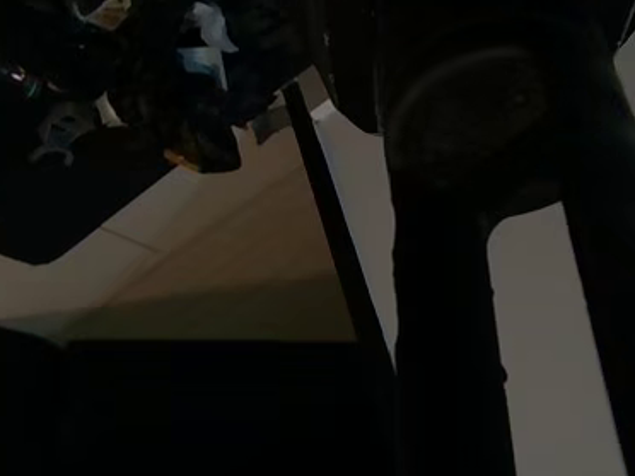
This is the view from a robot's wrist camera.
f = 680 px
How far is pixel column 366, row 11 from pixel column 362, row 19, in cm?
about 0.1 centimeters
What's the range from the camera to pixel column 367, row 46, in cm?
about 7.6 centimeters
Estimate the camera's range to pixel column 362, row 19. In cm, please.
about 7.3 centimeters
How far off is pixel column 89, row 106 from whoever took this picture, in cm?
about 84.6 centimeters
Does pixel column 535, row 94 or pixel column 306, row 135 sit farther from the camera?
pixel column 306, row 135
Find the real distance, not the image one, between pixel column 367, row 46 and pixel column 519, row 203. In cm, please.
about 2.5 centimeters
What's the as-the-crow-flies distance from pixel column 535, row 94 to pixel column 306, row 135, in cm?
about 80.6 centimeters
